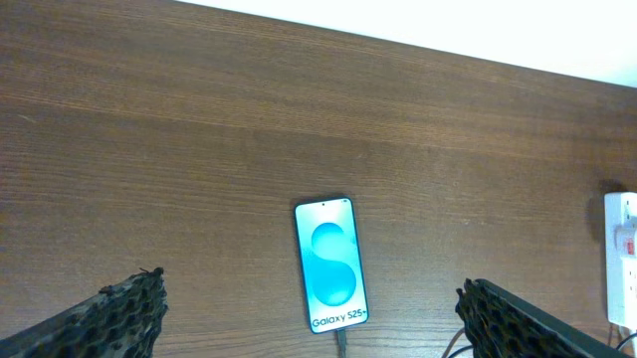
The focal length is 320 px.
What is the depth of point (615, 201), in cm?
50.8
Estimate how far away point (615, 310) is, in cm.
50.1
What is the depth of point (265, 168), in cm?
39.8
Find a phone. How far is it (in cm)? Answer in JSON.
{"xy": [323, 218], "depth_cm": 39.7}
